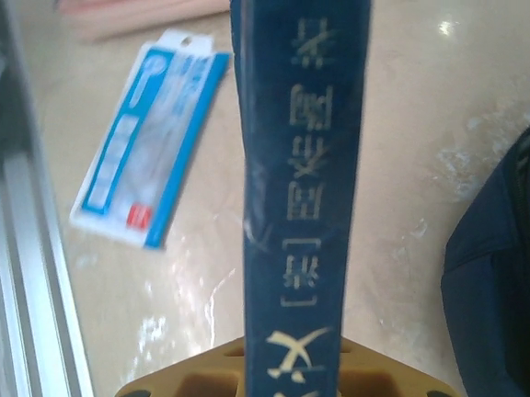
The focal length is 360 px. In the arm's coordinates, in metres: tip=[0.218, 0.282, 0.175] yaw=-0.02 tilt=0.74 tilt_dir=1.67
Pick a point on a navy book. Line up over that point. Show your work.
Navy book: pixel (301, 50)
Spot straight below the gripper: (318, 335)
Error right in the image ≈ 0.008 m, after correcting for the viewing angle (in raw pixels, the point is left of the landing spot)
Error up in the image ≈ 0.037 m
Image right, in the arm's axes = (cos(yaw), sin(yaw)) = (cos(-0.02), sin(-0.02)) = (1.000, -0.020)
Image up, in the arm's axes = (-sin(yaw), cos(yaw)) = (0.020, 1.000)
Move = error right × image right + error up × image up = 0.008 × (1.000, -0.020) + 0.037 × (0.020, 1.000) = (0.009, 0.037) m
Goal = tip + move = (0.218, 0.282) + (0.009, 0.037) = (0.227, 0.319) m
Length of the move = √(0.009² + 0.037²) = 0.038 m
Lined up before moving (within 0.02 m)? 0.038 ≥ 0.02, so no
